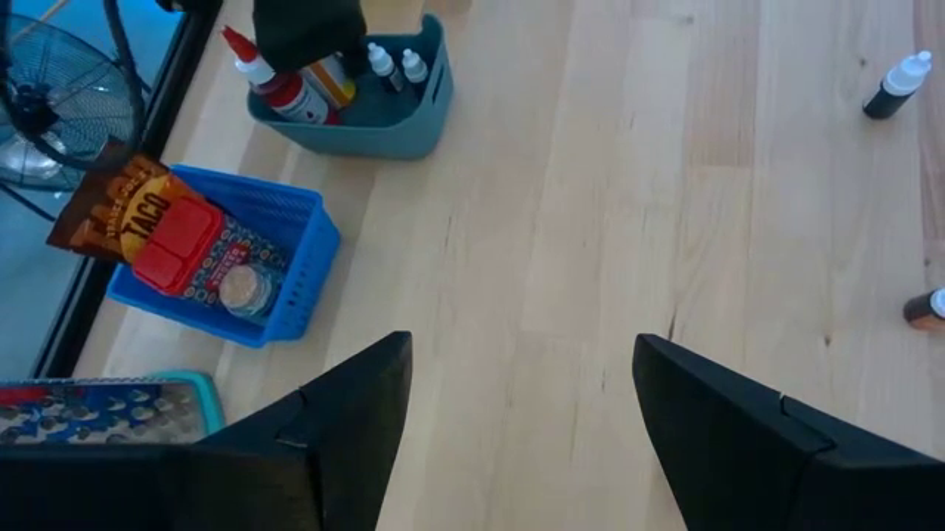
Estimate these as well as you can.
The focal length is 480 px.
Prompt: Is the small jar located at column 251, row 285's pixel x-coordinate greater than half the image width?
Response: no

Prompt: From the point of view of a person staring straight into this camera, is the small jar located at column 251, row 285 toward their right or left?
Response: right

Prompt: Cropping away the half of the image without the brown taco packet located at column 120, row 204, which half would be kept, left or right?
Response: left

